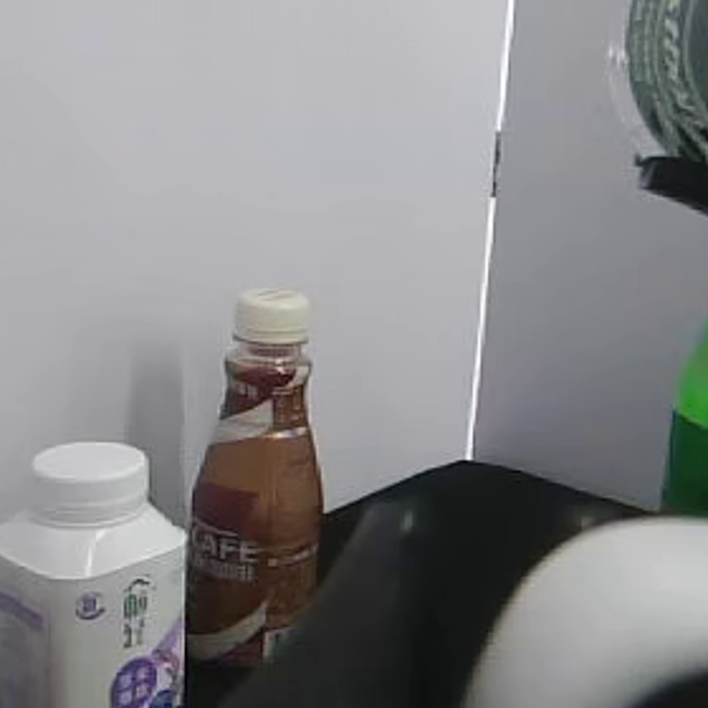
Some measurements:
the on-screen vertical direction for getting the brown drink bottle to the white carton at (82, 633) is down
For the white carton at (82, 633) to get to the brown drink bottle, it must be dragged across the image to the right.
